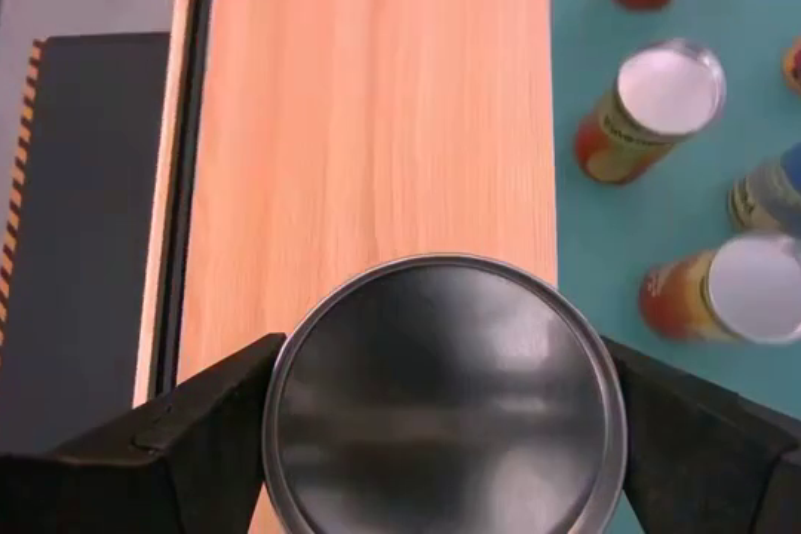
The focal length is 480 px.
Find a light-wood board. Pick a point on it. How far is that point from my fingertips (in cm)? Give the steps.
Where the fingertips would meet: pixel (437, 355), depth ~ 11.0 cm
Light-wood board: pixel (374, 149), depth ~ 25.9 cm
Ahead = object depth - fingertip depth = 25.9 - 11.0 = 14.9 cm
Right of the fingertips ~ -2.0 cm
Down from the fingertips ~ -8.5 cm
Distance = sqrt(ahead**2 + right**2 + down**2) = sqrt(14.9**2 + (-2.0)**2 + (-8.5)**2) = 17.3 cm
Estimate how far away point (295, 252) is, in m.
0.253
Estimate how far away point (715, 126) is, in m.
0.394
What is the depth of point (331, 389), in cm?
9.2
